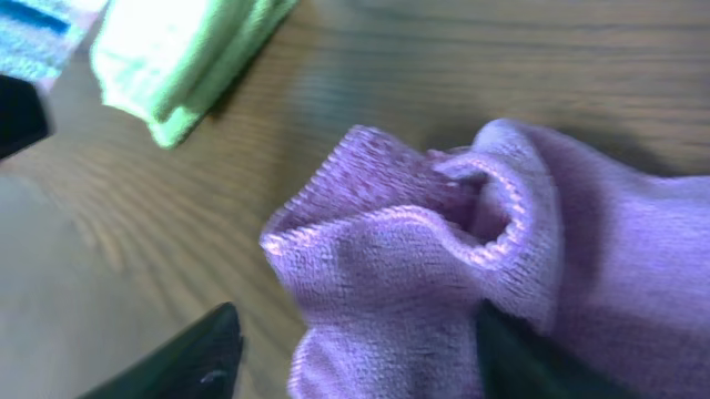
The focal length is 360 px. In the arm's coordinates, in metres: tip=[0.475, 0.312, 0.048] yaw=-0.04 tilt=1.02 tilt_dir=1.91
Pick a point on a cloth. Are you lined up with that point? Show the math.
Cloth: at (595, 283)
Going straight down, the gripper lands at: (368, 333)
Gap right in the image ≈ 0.059 m
Gap up in the image ≈ 0.013 m
Image right, in the arm's axes = (cos(yaw), sin(yaw)) = (cos(-0.04), sin(-0.04)) = (0.999, -0.040)
Image up, in the arm's axes = (-sin(yaw), cos(yaw)) = (0.040, 0.999)
Move = gap right * image right + gap up * image up = 0.059 * (0.999, -0.040) + 0.013 * (0.040, 0.999) = (0.059, 0.011) m
Goal = tip + move = (0.475, 0.312) + (0.059, 0.011) = (0.534, 0.323) m
Length of the move = sqrt(0.059^2 + 0.011^2) = 0.060 m
Lined up (within 0.02 m)? 0.060 >= 0.02, so no
